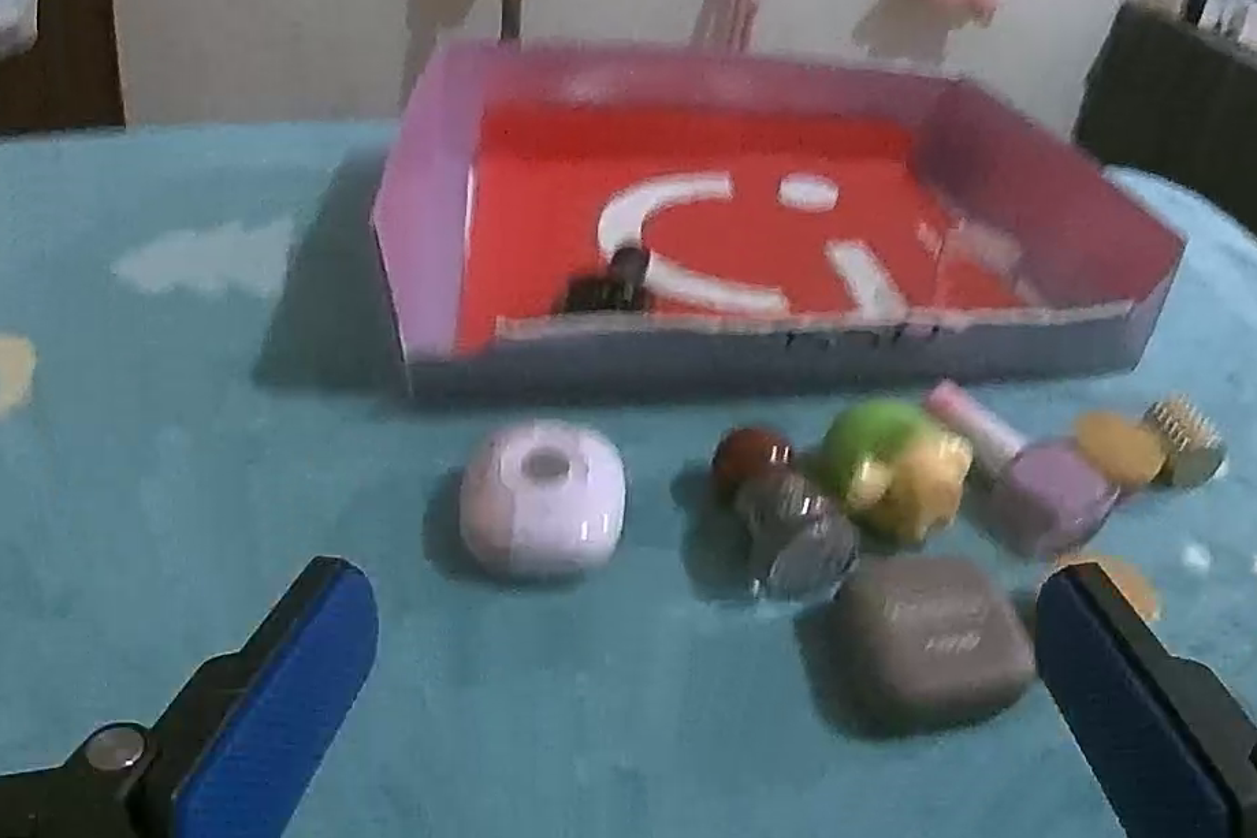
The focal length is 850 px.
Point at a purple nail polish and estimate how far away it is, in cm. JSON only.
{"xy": [1045, 501], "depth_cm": 25.0}
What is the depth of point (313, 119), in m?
1.294
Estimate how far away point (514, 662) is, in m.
0.201
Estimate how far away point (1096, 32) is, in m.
1.484
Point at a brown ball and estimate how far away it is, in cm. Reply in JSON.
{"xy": [748, 451], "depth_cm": 24.8}
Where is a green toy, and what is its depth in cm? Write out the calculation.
Position in the image: (893, 464)
Opposite edges: (834, 423), (955, 513)
Apparent size = √((955 − 834)² + (513 − 423)²) = 151 px
Physical size ≈ 4.7 cm
Distance from the camera = focal length × physical size ÷ apparent size = 850 × 4.7 ÷ 151 = 26.5 cm
